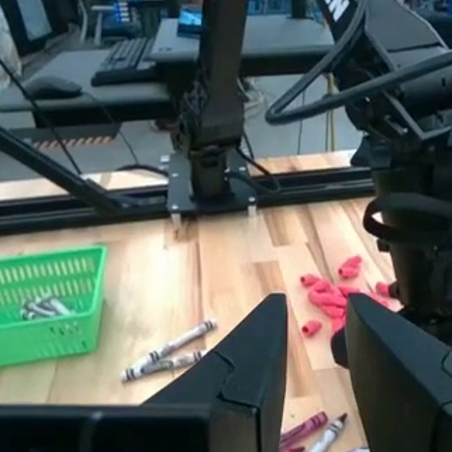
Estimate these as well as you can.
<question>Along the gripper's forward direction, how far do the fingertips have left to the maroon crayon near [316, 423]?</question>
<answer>Close to 186 millimeters.</answer>
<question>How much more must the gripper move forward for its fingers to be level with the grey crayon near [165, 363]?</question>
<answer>246 millimeters along the approach axis.</answer>
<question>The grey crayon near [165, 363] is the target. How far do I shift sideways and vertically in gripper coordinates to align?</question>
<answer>Move the gripper 111 millimeters left and 201 millimeters down.</answer>
